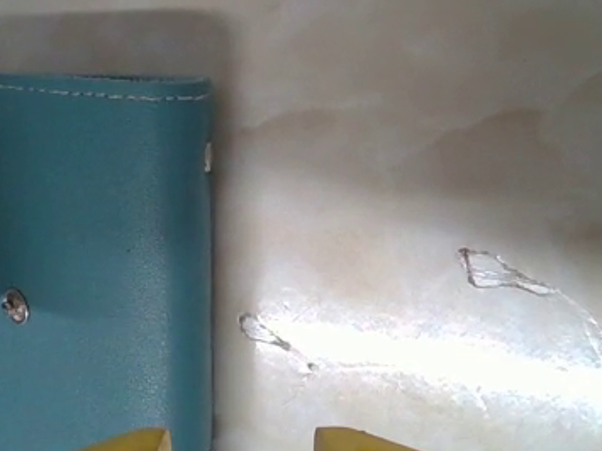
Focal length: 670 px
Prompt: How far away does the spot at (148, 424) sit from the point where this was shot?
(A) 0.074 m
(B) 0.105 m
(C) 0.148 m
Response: C

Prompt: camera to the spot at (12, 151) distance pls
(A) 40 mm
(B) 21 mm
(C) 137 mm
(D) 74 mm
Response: C

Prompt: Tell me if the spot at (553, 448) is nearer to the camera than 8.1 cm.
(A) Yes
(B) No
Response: B

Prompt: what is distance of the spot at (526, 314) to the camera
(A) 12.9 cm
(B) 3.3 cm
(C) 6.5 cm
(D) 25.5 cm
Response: A

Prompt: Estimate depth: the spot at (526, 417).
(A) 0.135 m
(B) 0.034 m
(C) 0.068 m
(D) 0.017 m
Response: A

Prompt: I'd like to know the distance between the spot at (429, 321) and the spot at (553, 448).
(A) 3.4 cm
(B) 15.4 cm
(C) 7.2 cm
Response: A

